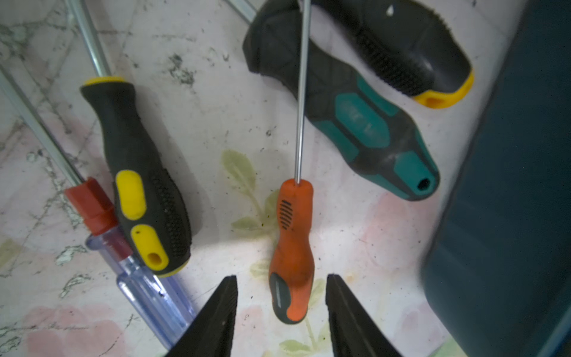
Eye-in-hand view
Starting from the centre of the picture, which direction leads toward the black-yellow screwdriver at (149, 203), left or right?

left

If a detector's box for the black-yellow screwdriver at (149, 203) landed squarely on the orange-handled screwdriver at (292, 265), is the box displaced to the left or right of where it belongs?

right

